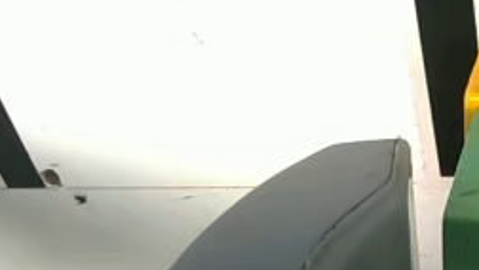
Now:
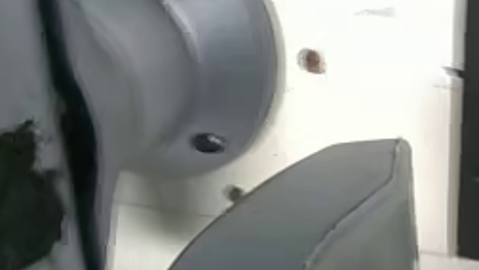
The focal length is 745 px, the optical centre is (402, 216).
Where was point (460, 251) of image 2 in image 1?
[9, 183]
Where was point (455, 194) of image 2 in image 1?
out of view
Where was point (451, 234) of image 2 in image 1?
out of view
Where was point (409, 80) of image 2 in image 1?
out of view
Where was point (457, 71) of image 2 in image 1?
out of view
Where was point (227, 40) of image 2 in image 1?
out of view
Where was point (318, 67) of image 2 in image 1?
out of view
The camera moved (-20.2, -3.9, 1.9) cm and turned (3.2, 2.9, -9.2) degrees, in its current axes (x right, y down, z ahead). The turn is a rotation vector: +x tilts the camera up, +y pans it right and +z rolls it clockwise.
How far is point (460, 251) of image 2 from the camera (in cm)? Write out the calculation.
In image 1: (9, 183)
Lens distortion: small
With the camera's turn undone = (9, 183) rotated by (-3.2, -2.9, 9.2) degrees = (-32, 157)
Parallax in x = -32 - 460 = -492 px
Pixels from centre = -32 - 402 = -434 px
Depth = (focal length * move right - pixels from centre * move ahead) / parallax = (745 * (-20.2) - (-434) * 1.9) / (-492) = (-15049 - (-824.6)) / (-492) = -14224.4 / (-492) = 28.9 cm
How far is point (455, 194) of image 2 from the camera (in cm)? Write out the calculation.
In image 1: out of view, so can't triangulate
Depth: about 27.5 cm
